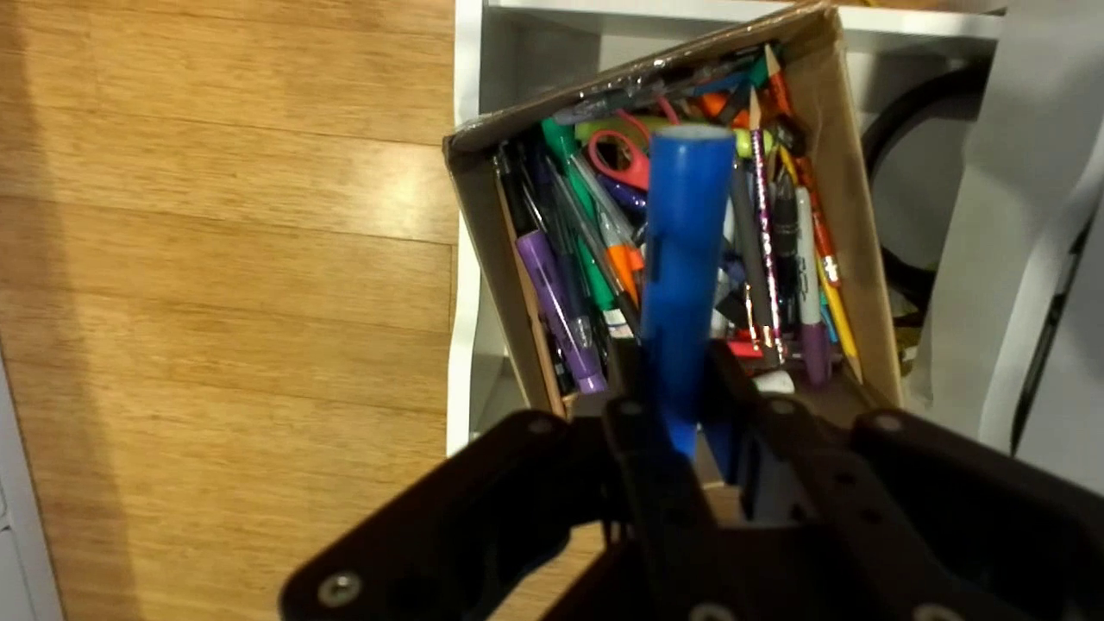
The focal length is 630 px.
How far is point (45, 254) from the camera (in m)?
1.00
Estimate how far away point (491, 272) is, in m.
0.34
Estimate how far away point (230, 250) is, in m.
0.97
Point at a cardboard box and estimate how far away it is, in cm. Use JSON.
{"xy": [803, 27], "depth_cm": 31.5}
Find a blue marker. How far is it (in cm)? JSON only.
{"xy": [692, 147], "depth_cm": 12.9}
